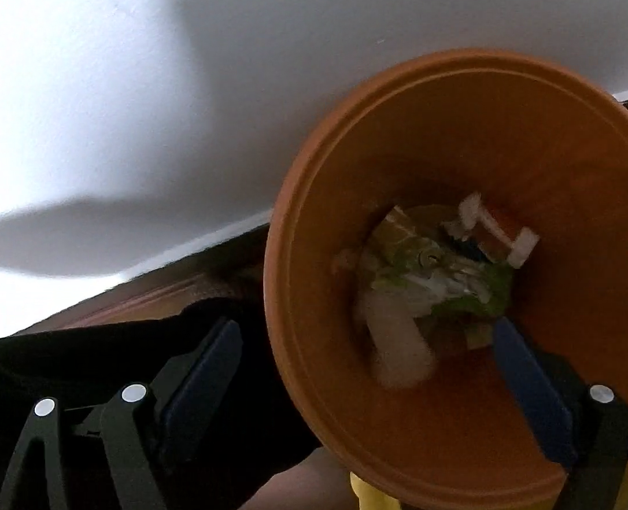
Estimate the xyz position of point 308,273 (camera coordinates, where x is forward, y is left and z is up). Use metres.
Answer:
(0.198, 0.003, -0.010)

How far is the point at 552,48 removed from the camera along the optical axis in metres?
0.158

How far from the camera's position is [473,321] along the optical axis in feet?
1.108

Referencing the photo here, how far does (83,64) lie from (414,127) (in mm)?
180

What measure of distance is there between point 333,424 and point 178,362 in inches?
3.24

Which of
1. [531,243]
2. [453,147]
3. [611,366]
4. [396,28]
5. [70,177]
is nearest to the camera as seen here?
[396,28]

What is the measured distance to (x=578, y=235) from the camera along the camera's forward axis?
8.90 inches

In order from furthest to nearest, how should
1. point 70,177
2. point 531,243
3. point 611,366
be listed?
point 531,243
point 611,366
point 70,177

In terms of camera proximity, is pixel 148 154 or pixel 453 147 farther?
pixel 453 147

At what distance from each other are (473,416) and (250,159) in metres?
0.233

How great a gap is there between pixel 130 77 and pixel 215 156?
0.280 feet

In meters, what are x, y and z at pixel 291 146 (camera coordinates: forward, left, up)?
(0.207, 0.015, 0.065)

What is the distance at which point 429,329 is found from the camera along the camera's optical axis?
0.340 meters

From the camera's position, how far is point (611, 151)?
14.7 centimetres

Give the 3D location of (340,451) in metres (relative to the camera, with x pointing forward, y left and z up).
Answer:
(0.140, -0.009, -0.087)

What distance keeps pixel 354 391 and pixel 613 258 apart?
202 mm

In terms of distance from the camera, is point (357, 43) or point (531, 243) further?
point (531, 243)

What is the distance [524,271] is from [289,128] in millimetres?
284

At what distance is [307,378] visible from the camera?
15.1 cm

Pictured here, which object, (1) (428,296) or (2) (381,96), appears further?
(1) (428,296)

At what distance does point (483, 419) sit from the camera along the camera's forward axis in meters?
0.216

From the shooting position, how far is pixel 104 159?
0.147 metres

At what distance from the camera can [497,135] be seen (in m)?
0.211
